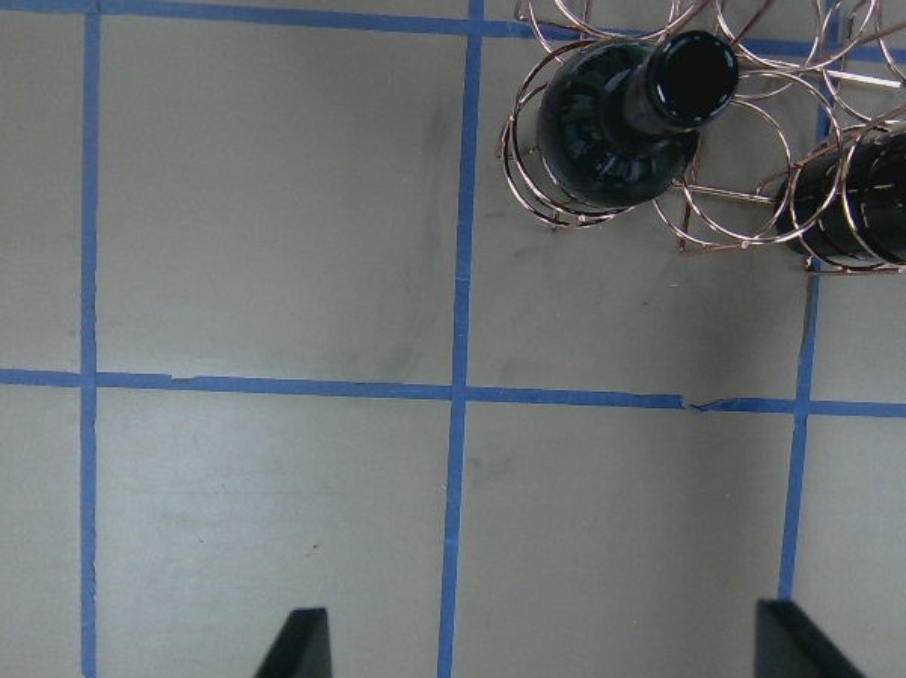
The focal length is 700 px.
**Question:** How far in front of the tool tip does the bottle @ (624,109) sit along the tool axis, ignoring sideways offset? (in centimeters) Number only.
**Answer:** 10.3

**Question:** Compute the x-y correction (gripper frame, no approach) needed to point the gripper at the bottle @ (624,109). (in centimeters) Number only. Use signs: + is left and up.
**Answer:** [-3.8, 14.1]

